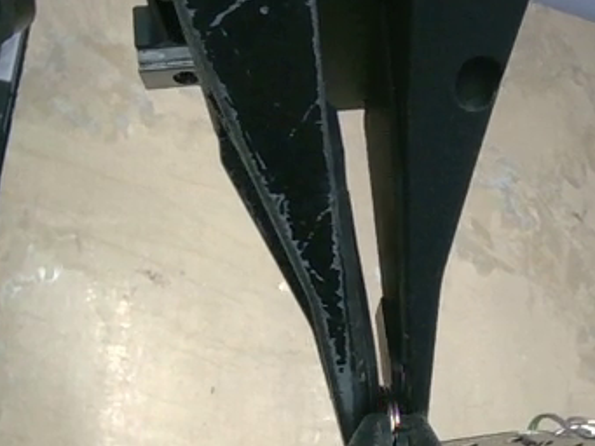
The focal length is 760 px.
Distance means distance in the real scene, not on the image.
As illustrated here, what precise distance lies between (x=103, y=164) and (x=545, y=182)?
13.80 inches

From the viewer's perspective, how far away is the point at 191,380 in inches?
17.79

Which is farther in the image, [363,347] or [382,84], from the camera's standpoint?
[363,347]

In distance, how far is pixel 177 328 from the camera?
0.465m

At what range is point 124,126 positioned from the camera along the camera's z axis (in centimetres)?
52.1

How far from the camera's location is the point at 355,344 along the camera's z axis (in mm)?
142

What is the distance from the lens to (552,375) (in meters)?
0.533

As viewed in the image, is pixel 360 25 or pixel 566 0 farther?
pixel 566 0

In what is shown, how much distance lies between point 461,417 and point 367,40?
418mm

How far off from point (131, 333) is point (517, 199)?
32.2cm

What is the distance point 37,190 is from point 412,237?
39.0cm

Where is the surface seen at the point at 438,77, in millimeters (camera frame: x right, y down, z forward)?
(22, -22, 115)

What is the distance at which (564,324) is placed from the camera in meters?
0.557

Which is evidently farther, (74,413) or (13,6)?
(74,413)

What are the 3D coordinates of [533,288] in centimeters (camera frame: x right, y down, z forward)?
(18.2, 5.0, 56.5)

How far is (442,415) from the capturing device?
1.608 ft

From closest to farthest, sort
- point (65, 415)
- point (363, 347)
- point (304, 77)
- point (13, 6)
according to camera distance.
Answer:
point (304, 77) → point (363, 347) → point (13, 6) → point (65, 415)

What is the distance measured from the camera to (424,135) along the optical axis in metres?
0.120

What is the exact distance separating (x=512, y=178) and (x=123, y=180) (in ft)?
0.999

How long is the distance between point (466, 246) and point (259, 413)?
20.9 cm

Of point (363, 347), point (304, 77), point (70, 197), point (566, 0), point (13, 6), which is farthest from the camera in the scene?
point (566, 0)

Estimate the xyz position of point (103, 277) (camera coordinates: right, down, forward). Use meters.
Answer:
(-0.112, 0.033, 0.467)

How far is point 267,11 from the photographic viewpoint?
4.24 inches
